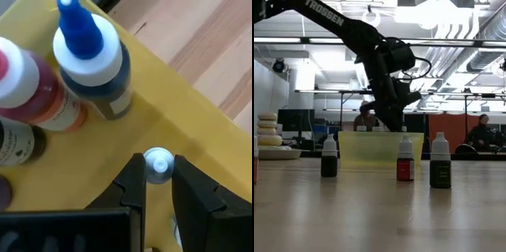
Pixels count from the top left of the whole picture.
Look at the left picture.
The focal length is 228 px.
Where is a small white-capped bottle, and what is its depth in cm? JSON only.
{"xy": [158, 166], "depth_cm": 9.9}
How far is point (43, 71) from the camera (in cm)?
10.4
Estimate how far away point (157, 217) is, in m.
0.17
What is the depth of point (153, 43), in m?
0.19
